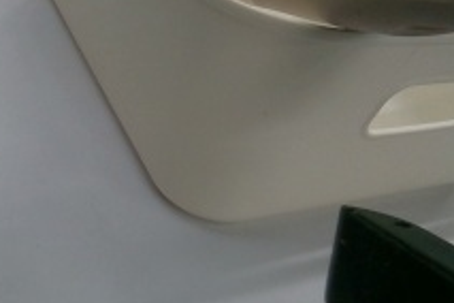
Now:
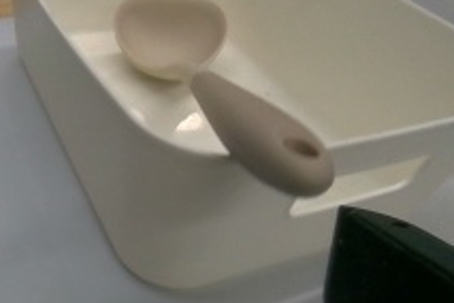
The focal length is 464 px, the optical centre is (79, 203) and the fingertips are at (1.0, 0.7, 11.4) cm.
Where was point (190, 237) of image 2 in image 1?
[257, 148]
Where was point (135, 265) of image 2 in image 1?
[176, 196]
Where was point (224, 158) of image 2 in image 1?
[325, 31]
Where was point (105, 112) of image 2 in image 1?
out of view
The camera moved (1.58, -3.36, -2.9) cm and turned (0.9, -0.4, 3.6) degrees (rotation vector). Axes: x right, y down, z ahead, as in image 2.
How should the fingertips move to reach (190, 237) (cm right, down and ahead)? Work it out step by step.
Match in image 1: (257, 148)
Lens distortion: small
With the camera's turn undone = (257, 148) rotated by (-0.9, 0.4, -3.6) degrees = (257, 144)
Disparity in y = 144 - 237 = -93 px
Pixels from centre = 144 - 203 = -59 px
Depth = (focal length × move down - pixels from centre × move ahead) / disparity = (464 × (-3.36) - (-59) × (-2.9)) / (-93) = (-1559.04 - 171.1) / (-93) = -1730.14 / (-93) = 18.6 cm
Right of the camera = (x - centre x) × depth / focal length = (190 - 79) × 18.6 / 464 = 4.4 cm
Down from the camera = (y - centre y) × depth / focal length = (237 - 203) × 18.6 / 464 = 1.4 cm
From the fingertips = (right, down, depth) - fingertips = (4.4, 1.4, 18.6) - (1.0, 0.7, 11.4) = (3.4, 0.7, 7.2) cm
Would the fingertips close on that exact spot? no
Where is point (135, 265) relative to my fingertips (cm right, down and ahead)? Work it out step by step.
Match in image 1: (176, 196)
Lens distortion: small
With the camera's turn undone = (176, 196) rotated by (-0.9, 0.4, -3.6) degrees = (179, 197)
Disparity in y = 197 - 265 = -68 px
Pixels from centre = 197 - 203 = -6 px
Depth = (focal length × move down - pixels from centre × move ahead) / disparity = (464 × (-3.36) - (-6) × (-2.9)) / (-68) = (-1559.04 - 17.4) / (-68) = -1576.44 / (-68) = 23.2 cm
Right of the camera = (x - centre x) × depth / focal length = (135 - 79) × 23.2 / 464 = 2.8 cm
Down from the camera = (y - centre y) × depth / focal length = (265 - 203) × 23.2 / 464 = 3.1 cm
From the fingertips = (right, down, depth) - fingertips = (2.8, 3.1, 23.2) - (1.0, 0.7, 11.4) = (1.8, 2.4, 11.8) cm
Would the fingertips close on that exact spot? no
